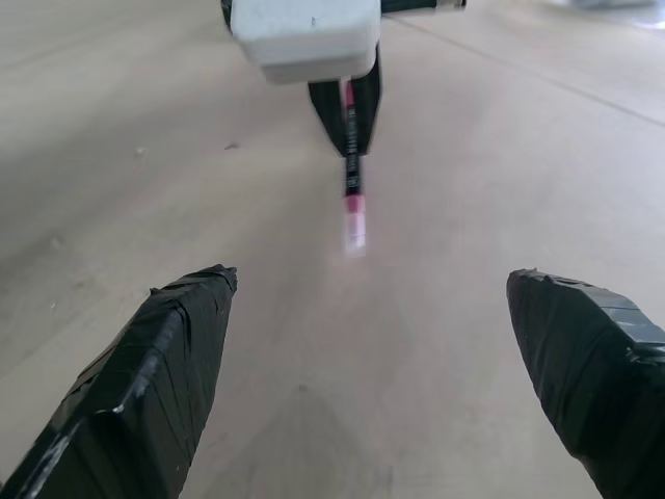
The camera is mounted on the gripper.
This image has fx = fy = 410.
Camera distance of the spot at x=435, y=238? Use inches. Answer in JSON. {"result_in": 8.2}
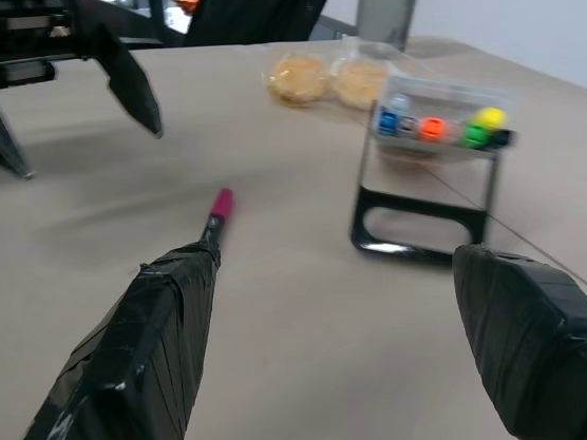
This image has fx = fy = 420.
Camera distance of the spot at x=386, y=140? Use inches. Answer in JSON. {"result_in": 9.2}
